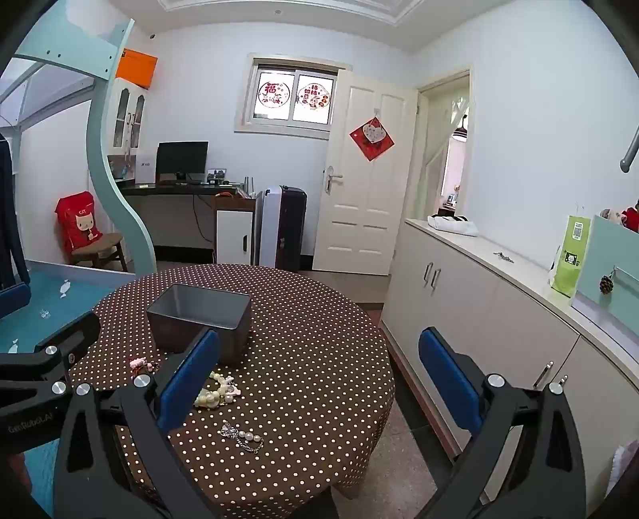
Give me the range from the camera to the spot at pixel 425,186. Give it in feet. A rough figure will do. Tell me briefly.
The depth is 7ft.
what is the distance from camera to the spot at pixel 343,252 minus the distance to the spot at pixel 489,380
Give it in feet. A rough figure will do. Tell me briefly.
The spot at pixel 343,252 sits 8ft further back.
Distance of the spot at pixel 175,206 from camera < 4ft?
no
what is distance of the spot at pixel 124,155 to the camera
Give it in feet. A rough figure will do. Tell me briefly.
It's roughly 5ft from the lens.
